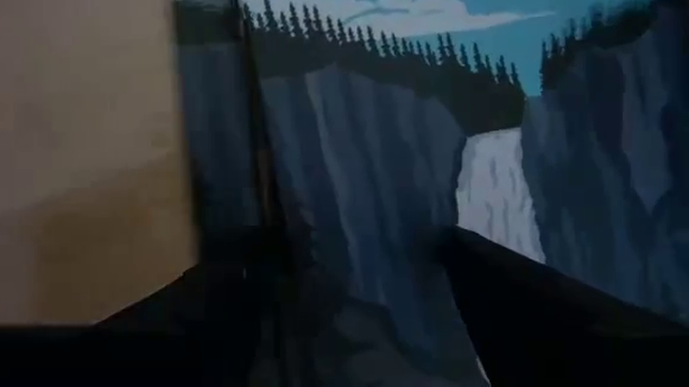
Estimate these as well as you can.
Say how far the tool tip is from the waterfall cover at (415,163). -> about 3.0 centimeters
